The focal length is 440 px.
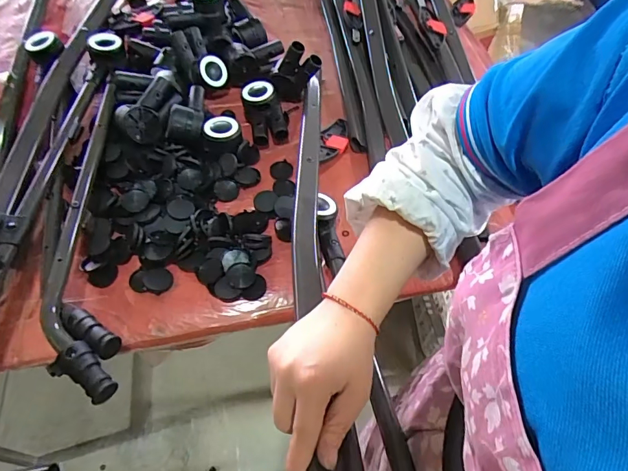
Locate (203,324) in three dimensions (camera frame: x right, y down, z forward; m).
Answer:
(-0.131, 0.106, 0.517)

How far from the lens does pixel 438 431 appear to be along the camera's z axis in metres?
0.332

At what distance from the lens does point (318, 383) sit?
317 millimetres

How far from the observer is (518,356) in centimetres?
18.1

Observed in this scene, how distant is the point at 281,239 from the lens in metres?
0.588

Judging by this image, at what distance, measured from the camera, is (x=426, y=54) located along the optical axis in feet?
2.781

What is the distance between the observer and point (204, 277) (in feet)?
1.770

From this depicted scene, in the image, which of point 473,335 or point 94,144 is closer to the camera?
point 473,335

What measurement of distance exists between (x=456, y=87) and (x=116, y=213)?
1.473 feet

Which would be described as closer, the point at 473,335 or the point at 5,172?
the point at 473,335

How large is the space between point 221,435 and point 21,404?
563mm

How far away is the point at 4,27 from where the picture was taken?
2.775ft

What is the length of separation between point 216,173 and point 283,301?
21.4 centimetres

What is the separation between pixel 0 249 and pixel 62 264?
0.231 ft

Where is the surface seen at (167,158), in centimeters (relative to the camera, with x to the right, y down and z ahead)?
(-21.2, -11.2, 63.0)

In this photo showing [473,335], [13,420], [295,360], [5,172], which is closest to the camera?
[473,335]

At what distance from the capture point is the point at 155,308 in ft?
1.714

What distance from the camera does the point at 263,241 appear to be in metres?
0.557

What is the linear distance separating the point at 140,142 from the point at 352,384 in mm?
499

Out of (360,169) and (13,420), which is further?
(13,420)

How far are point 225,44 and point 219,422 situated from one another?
991 mm

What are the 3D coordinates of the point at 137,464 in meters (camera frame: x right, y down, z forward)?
(-0.475, 0.616, 1.172)

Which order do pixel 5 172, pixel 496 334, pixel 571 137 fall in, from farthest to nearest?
pixel 5 172
pixel 571 137
pixel 496 334
